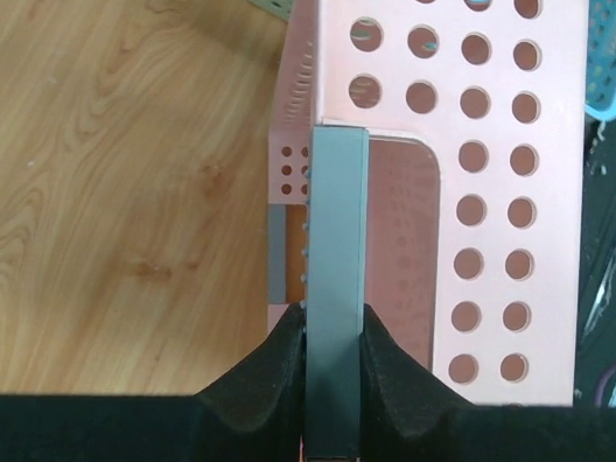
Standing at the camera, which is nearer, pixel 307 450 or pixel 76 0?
pixel 307 450

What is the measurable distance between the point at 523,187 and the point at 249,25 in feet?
1.127

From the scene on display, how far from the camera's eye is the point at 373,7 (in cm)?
12.8

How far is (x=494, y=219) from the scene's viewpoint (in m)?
0.134

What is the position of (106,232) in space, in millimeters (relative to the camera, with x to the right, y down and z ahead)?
(-153, 2, 393)

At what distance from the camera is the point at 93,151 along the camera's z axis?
394 millimetres

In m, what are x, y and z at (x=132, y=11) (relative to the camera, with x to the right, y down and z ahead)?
(-0.137, -0.171, 0.404)

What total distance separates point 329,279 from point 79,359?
13.19 inches

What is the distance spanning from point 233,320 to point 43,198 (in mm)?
169

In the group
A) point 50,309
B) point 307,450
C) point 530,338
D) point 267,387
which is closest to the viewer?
point 267,387

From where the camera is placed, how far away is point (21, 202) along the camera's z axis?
38.3cm

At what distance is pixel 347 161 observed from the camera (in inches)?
4.47

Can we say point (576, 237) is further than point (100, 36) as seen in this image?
No

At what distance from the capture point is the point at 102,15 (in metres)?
0.400

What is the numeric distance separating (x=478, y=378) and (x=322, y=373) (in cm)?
4.9

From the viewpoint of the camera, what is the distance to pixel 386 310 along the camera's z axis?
0.139 metres

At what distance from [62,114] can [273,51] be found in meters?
0.172

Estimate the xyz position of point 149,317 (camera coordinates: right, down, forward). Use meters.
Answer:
(-0.122, 0.068, 0.395)

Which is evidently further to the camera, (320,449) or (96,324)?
(96,324)

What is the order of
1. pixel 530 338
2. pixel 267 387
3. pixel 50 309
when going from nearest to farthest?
pixel 267 387 → pixel 530 338 → pixel 50 309

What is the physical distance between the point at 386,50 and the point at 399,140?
0.023 m

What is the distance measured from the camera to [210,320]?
0.404 meters

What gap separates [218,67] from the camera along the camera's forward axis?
415 millimetres
